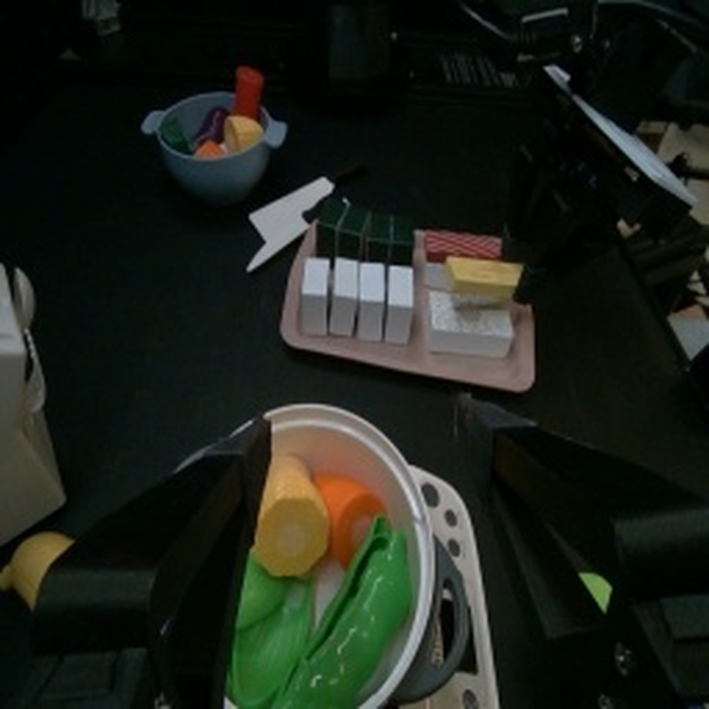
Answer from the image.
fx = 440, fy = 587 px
Q: Straight-line distance, the spot at (x=383, y=145) to the spot at (x=552, y=355)? (Unit: m)
A: distance from the spot at (x=383, y=145) to the spot at (x=552, y=355) is roughly 0.329m
Q: Roughly how far is the spot at (x=450, y=400) from the spot at (x=447, y=408) in the actual scene? (Unit: m)
A: As the crow flies, the spot at (x=450, y=400) to the spot at (x=447, y=408) is 0.008m.
Q: dist the spot at (x=472, y=355) to the spot at (x=65, y=585)? (Unit: m)
A: A straight line from the spot at (x=472, y=355) to the spot at (x=65, y=585) would be 0.384m long.
Q: Distance of the spot at (x=447, y=408) from the lens? (Unit: m)
A: From where the picture was taken, the spot at (x=447, y=408) is about 0.385m away.
Q: Looking at this photo, what's the depth of the spot at (x=65, y=585)? (Unit: m)
A: Seen from the camera, the spot at (x=65, y=585) lies at a depth of 0.055m.
Q: How much more distant from the viewpoint is the spot at (x=458, y=184) than the spot at (x=472, y=355)? (Unit: m)
A: In this image, the spot at (x=458, y=184) is behind the spot at (x=472, y=355) by roughly 0.165m.
Q: depth of the spot at (x=450, y=400)
(Unit: m)
A: From where the picture was taken, the spot at (x=450, y=400) is about 0.391m away.
Q: Which is the more distant of the spot at (x=383, y=145) and the spot at (x=552, y=355)?
A: Between the spot at (x=383, y=145) and the spot at (x=552, y=355), the object deeper in the scene is the spot at (x=383, y=145).
